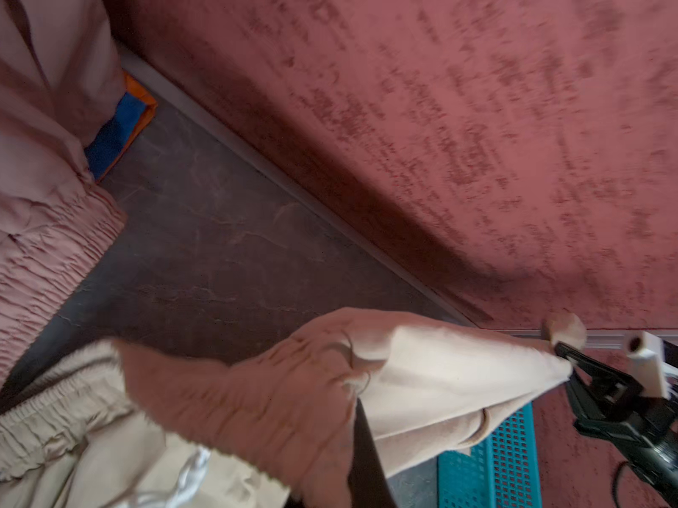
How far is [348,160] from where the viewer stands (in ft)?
1.152

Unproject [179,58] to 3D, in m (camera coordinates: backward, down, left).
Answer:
(-0.282, -0.183, 0.159)

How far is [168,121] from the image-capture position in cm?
28.3

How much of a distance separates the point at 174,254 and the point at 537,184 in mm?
387

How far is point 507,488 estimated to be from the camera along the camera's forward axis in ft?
1.922

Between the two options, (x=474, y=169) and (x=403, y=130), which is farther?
(x=474, y=169)

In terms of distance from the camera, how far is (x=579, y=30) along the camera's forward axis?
7.64 inches

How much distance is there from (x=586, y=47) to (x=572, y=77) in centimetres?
2.0

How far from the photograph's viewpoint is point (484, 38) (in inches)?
8.30

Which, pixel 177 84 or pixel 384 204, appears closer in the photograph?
pixel 177 84

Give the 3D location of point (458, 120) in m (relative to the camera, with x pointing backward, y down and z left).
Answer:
(-0.272, -0.119, -0.114)

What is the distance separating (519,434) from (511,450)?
0.115 feet

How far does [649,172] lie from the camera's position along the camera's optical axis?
0.902 ft

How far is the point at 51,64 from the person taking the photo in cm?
17.0

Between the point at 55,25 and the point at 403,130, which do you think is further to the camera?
the point at 403,130

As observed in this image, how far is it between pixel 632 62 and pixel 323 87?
0.777ft

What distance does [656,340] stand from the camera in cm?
36.2
